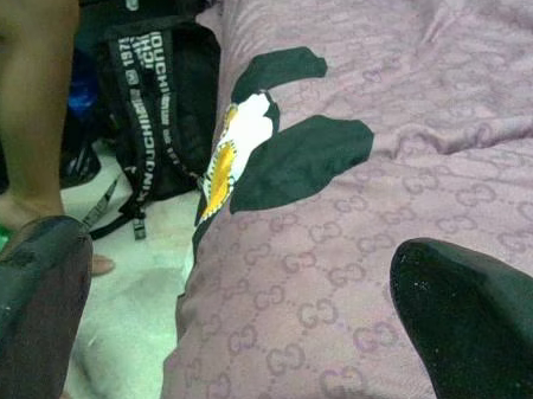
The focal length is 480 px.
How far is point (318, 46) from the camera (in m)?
0.463
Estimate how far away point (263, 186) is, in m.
0.293
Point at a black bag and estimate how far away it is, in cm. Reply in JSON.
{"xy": [156, 64], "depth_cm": 96.2}
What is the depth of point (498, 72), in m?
0.339
